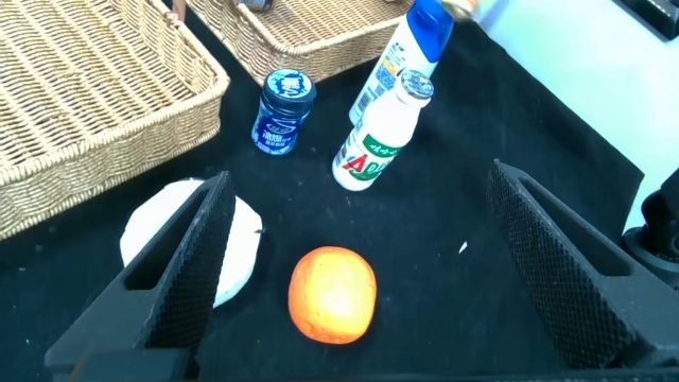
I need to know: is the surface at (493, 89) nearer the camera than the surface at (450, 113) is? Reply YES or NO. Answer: NO.
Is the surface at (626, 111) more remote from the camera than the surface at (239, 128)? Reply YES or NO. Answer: YES.
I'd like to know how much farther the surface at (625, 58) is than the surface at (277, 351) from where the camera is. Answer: 0.338 meters.
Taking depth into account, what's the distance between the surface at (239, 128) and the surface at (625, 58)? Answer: 0.698 meters.
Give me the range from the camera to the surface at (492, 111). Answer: 0.572 meters.
